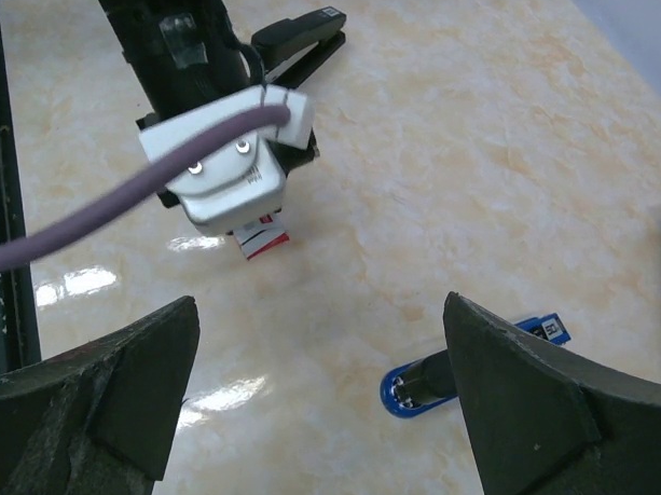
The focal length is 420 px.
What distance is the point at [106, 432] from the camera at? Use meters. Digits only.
0.085

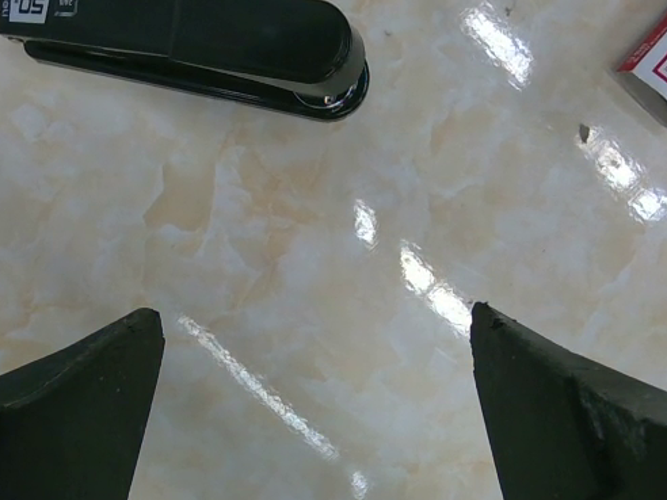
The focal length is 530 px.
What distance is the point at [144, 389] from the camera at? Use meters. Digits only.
0.133

